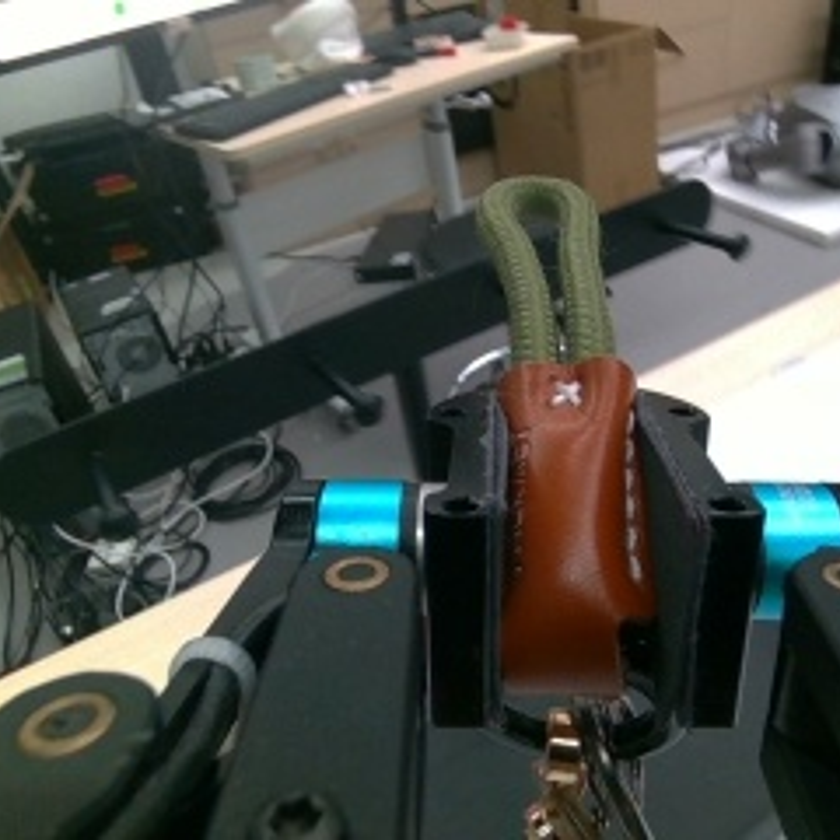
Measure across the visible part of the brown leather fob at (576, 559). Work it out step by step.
Physical size ≈ 4.3 cm
Edges: (574, 366), (578, 694)
Apparent size = √((578 − 574)² + (694 − 366)²) = 328 px
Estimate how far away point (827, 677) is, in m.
0.062
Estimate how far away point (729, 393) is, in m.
0.518
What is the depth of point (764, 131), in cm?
253.3
